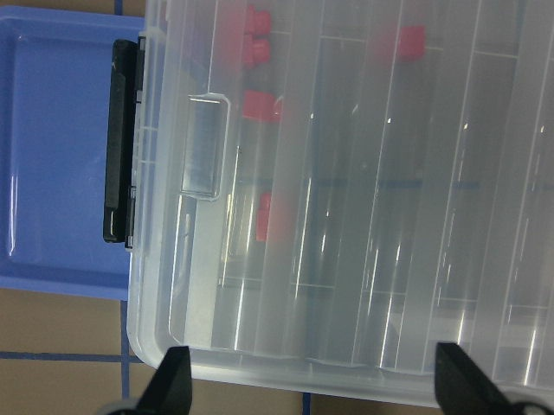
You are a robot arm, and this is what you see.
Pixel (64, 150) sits 48 cm from the camera.
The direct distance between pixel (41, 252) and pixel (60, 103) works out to 19 cm.
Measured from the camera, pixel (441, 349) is 14 cm away.
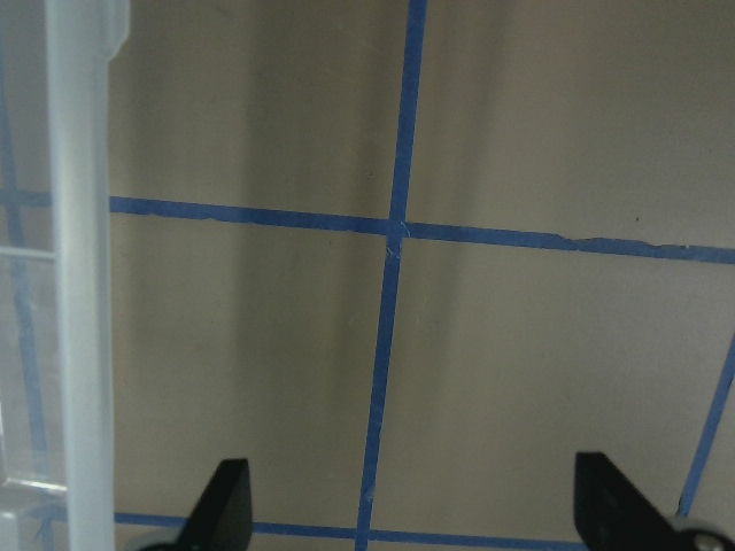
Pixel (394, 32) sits 30 cm from the camera.
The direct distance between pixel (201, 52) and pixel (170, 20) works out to 2 cm.
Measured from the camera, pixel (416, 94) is 31 cm away.
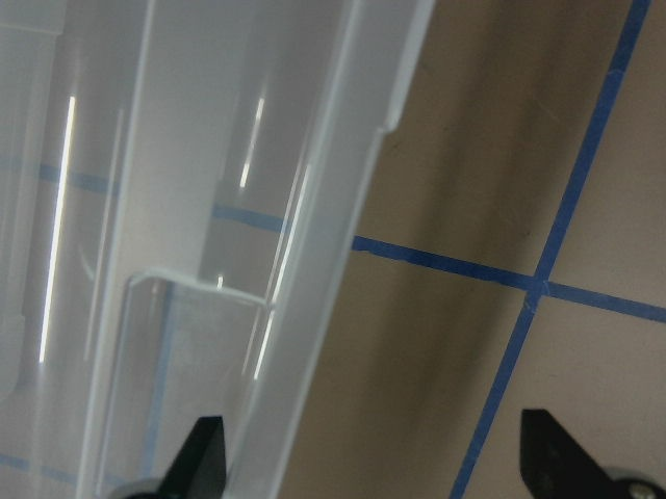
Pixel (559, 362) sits 33 cm from the camera.
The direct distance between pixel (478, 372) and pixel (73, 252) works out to 29 cm.
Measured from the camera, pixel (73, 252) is 33 cm away.
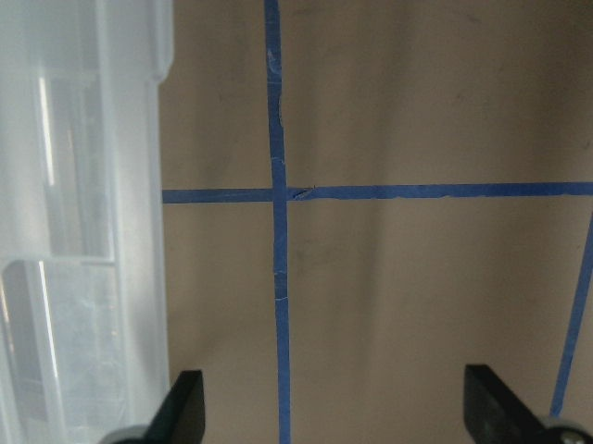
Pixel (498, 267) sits 33 cm from the camera.
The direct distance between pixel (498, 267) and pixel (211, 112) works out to 24 cm.
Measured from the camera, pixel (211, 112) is 29 cm away.
